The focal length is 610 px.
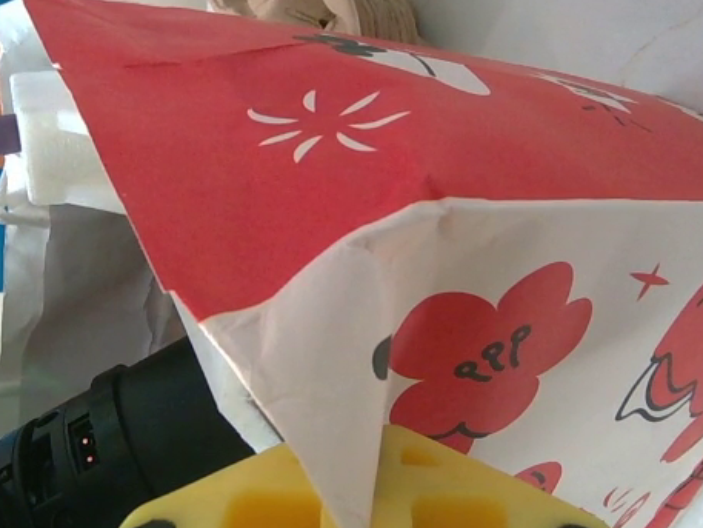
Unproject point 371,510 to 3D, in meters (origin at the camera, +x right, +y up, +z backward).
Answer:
(0.002, -0.027, -0.066)

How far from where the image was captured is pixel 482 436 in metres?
0.117

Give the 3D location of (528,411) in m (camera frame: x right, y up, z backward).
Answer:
(0.036, -0.030, -0.123)

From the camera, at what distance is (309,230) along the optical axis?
0.251ft

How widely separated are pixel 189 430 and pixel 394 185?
8.9 cm

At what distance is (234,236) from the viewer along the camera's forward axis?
0.074 meters

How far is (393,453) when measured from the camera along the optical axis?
0.081 meters

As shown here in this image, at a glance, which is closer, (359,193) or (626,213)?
(359,193)

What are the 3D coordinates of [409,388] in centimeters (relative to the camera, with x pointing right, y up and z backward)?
(0.9, -2.0, -9.6)

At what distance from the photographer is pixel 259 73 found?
0.112 m

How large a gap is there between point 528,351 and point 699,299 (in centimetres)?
6.0

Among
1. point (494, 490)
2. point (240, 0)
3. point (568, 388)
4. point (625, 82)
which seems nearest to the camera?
point (494, 490)

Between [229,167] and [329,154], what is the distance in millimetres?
16

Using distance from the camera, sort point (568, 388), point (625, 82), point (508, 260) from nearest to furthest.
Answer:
point (508, 260), point (568, 388), point (625, 82)

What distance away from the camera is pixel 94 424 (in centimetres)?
14.6

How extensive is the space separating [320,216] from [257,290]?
16 mm

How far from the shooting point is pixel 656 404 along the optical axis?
0.161 meters

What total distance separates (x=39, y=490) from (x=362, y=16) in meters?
0.268

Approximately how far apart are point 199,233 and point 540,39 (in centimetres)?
30.6

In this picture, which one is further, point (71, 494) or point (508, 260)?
point (71, 494)

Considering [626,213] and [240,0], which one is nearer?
[626,213]

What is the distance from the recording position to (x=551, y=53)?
0.321 metres

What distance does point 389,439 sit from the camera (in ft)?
0.277
